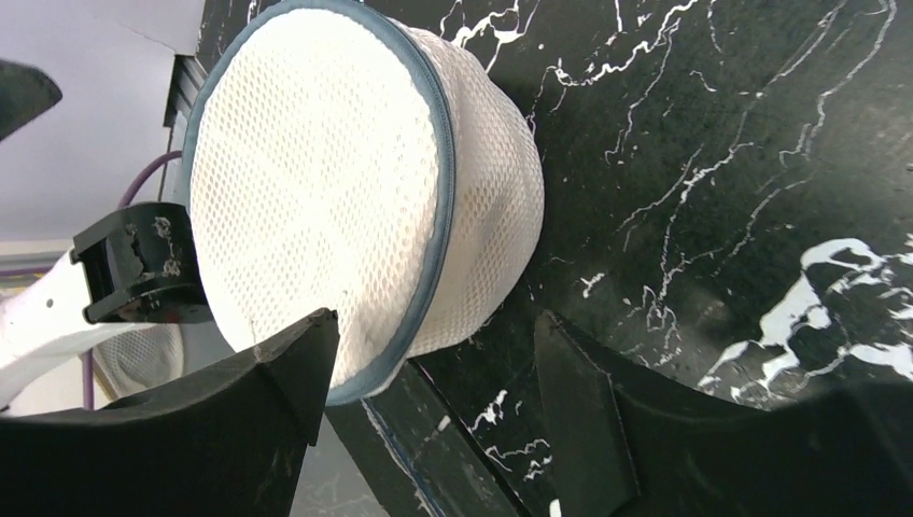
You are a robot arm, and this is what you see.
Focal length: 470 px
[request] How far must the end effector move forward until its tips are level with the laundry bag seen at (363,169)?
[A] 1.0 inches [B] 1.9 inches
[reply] [B]
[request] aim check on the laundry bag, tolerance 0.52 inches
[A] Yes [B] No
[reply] [B]
